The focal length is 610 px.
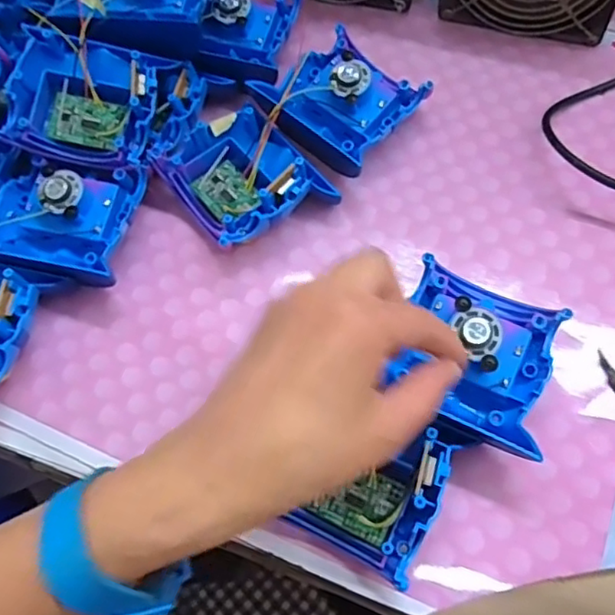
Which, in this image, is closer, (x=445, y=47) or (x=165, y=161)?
(x=165, y=161)

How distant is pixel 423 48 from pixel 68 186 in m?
0.264

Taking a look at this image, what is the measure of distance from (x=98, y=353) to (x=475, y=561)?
234 mm

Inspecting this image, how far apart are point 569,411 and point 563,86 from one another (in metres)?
0.228

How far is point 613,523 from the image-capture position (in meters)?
0.302

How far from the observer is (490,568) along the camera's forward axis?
29.9 centimetres

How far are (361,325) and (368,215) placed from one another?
0.170 meters

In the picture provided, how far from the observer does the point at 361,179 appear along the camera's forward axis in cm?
39.3

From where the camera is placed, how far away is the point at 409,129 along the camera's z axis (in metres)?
0.406

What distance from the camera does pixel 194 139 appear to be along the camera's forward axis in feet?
1.249

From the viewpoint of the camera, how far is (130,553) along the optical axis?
0.217 metres

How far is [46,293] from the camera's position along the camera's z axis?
368mm

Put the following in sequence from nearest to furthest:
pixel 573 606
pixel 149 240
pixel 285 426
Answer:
pixel 285 426 → pixel 573 606 → pixel 149 240

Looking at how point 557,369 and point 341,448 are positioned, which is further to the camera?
point 557,369

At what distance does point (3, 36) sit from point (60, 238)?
0.170 m

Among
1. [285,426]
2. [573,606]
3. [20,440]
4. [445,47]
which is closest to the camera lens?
[285,426]

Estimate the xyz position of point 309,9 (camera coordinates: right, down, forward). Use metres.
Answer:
(0.002, -0.228, 0.456)

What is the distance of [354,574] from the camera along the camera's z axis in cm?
30.5

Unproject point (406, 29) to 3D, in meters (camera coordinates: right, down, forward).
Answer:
(0.074, -0.209, 0.444)

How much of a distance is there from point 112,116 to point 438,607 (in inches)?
12.84

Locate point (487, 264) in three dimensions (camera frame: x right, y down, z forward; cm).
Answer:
(10.8, -2.6, 36.1)

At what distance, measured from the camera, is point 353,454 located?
229mm

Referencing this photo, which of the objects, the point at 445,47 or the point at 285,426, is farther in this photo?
the point at 445,47
